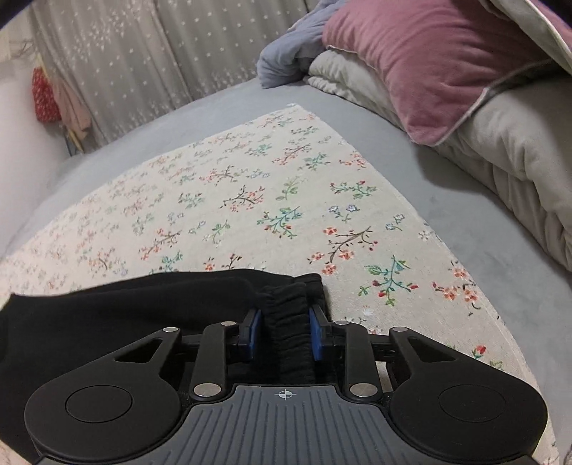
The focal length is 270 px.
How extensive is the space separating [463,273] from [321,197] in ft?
0.516

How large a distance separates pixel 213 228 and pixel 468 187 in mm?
273

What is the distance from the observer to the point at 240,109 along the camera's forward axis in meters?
0.667

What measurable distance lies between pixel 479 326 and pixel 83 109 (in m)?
2.730

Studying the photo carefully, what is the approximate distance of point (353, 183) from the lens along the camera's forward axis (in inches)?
10.62

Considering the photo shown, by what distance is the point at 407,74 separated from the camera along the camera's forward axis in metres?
0.191

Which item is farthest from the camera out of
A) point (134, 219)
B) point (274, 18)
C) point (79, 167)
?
point (274, 18)

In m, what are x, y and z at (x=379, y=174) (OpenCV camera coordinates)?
(0.098, -0.079, 0.269)

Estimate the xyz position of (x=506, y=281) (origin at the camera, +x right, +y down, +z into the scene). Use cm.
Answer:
(15.6, 2.4, 14.2)

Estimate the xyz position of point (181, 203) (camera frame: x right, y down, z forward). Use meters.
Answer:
(-0.145, -0.060, 0.344)

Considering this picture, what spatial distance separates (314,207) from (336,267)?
82mm

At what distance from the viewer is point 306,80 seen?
71.2 cm

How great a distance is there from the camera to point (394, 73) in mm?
207

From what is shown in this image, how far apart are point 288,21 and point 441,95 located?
2.212m

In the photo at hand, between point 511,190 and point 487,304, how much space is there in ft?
0.395

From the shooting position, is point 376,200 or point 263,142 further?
point 263,142

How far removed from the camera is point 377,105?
382mm

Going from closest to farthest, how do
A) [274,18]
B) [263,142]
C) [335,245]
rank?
[335,245], [263,142], [274,18]

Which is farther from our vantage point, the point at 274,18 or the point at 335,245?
the point at 274,18

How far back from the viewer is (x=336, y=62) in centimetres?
44.9

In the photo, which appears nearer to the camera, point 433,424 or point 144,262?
point 433,424

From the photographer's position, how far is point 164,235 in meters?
0.300

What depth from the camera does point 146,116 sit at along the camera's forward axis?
186.5 cm
